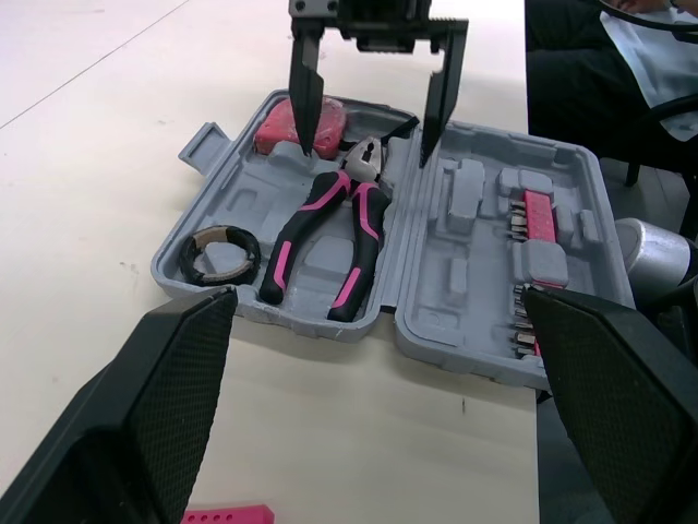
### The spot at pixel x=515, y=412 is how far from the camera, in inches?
About 7.8 inches.

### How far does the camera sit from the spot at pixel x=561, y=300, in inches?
About 3.4 inches.

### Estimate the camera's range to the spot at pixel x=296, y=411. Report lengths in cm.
About 19.3 centimetres.

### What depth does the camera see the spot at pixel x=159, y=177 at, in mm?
About 293 millimetres.

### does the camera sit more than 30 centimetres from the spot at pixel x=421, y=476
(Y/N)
N.

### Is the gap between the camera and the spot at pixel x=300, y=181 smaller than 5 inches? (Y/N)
N.

